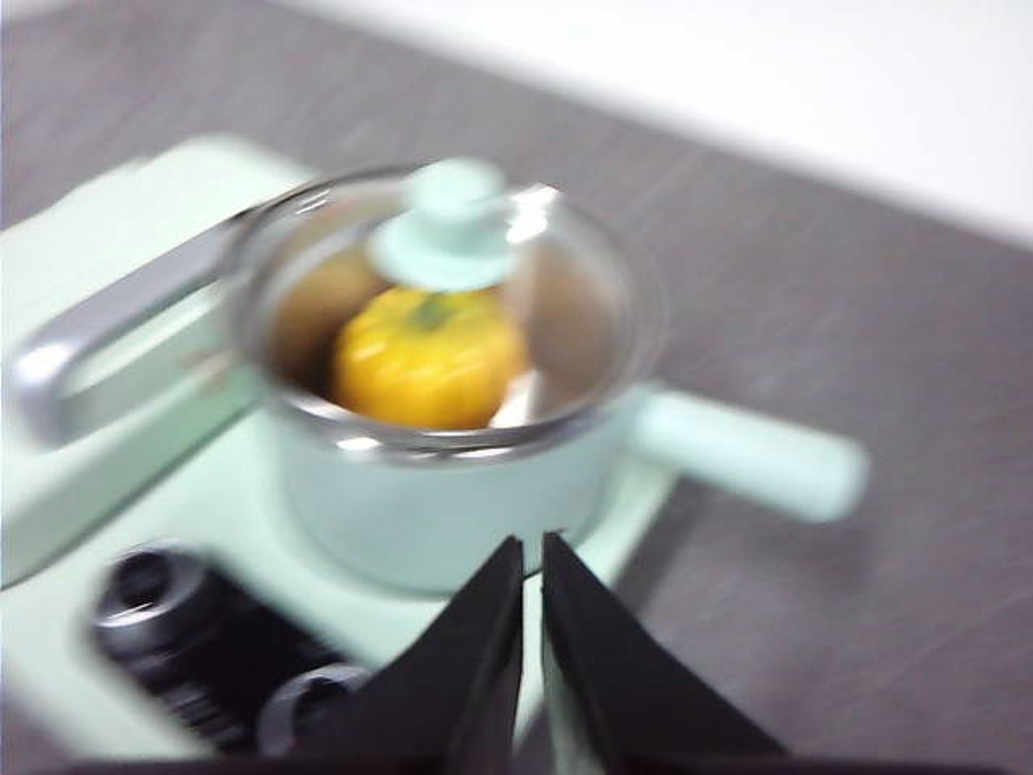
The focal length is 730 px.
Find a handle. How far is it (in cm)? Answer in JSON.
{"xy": [804, 472], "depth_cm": 25.6}
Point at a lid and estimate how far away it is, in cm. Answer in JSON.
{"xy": [360, 273], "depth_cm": 32.6}
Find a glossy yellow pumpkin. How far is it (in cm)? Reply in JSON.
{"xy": [425, 359], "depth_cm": 30.2}
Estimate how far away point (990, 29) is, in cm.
53.2
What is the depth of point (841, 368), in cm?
46.7
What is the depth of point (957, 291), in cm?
53.1
